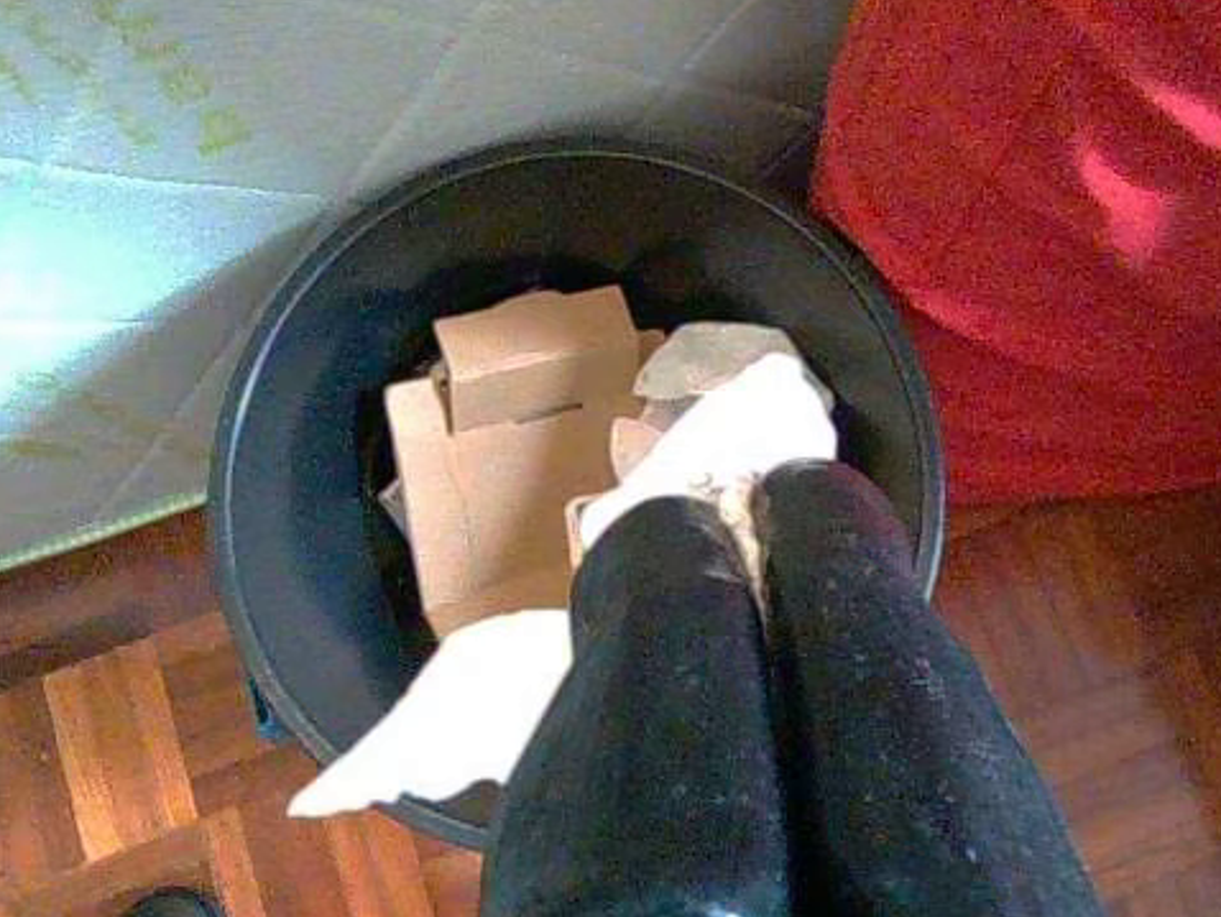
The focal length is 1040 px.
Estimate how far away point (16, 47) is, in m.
0.290
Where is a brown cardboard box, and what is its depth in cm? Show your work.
Position in the image: (489, 484)
Edges: (401, 480), (605, 443)
Size in the image = sqrt((605 - 401)^2 + (480 - 443)^2) = 207 px
True size ≈ 10.4 cm
Distance = focal length * true size / size in the image = 1040 * 10.4 / 207 = 52.3 cm
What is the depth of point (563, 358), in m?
0.514
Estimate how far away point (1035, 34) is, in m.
0.278
